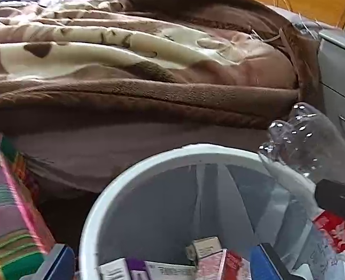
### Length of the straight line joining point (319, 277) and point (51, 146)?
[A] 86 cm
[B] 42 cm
[B]

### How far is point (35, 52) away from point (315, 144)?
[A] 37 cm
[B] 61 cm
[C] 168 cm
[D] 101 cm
[B]

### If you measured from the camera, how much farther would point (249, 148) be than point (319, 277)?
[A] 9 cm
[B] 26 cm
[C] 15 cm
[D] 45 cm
[D]

